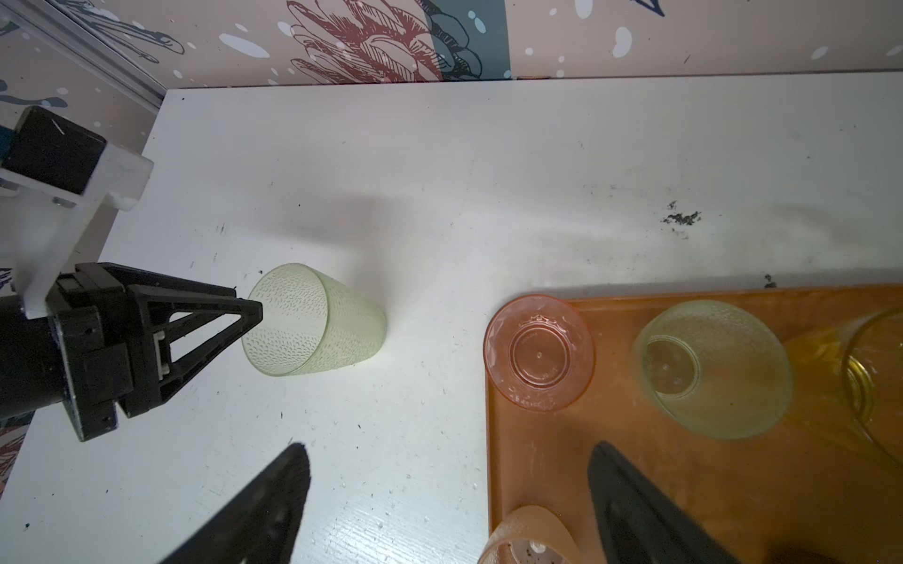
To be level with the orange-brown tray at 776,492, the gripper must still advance 0.071m.
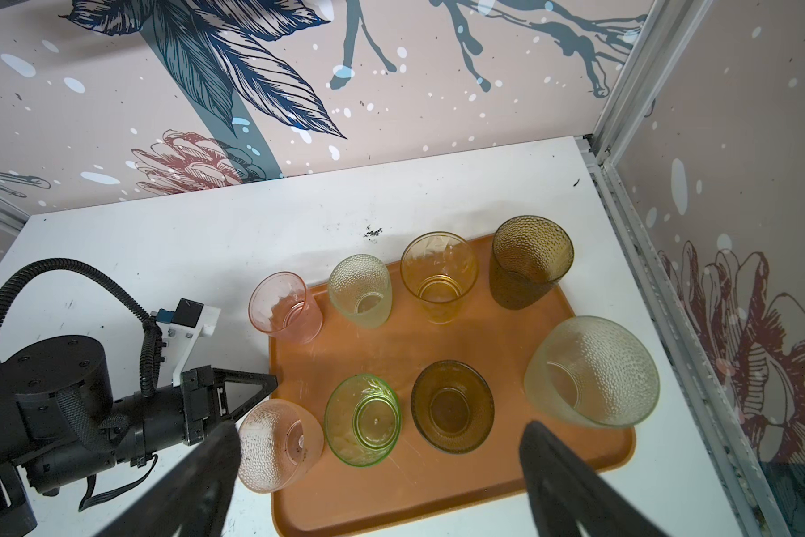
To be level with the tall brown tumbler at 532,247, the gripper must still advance 0.236m.
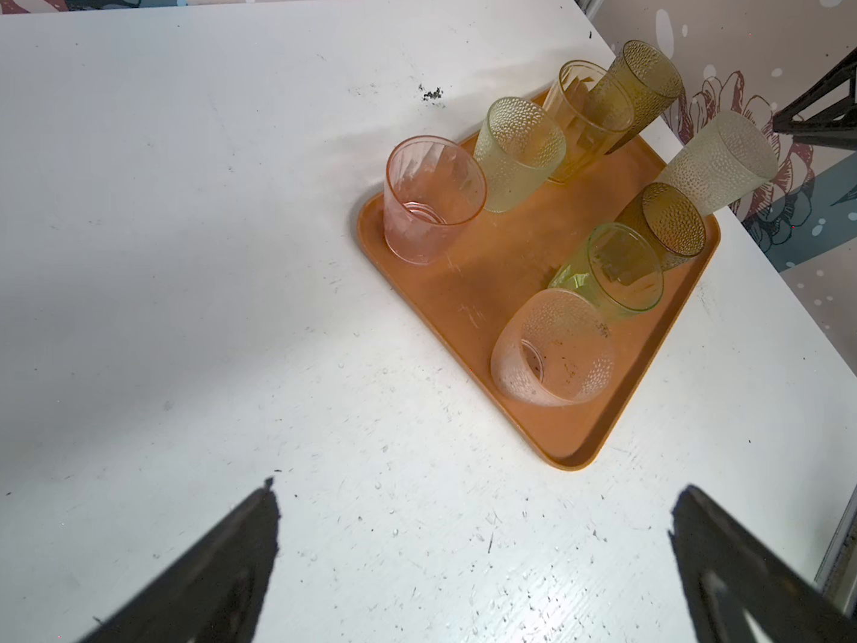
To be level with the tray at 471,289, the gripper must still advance 0.249m.
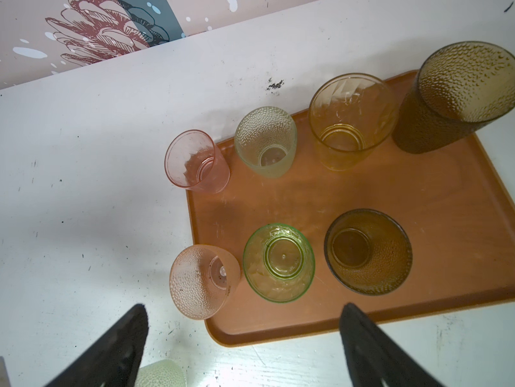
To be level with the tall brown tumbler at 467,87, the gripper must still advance 0.178m.
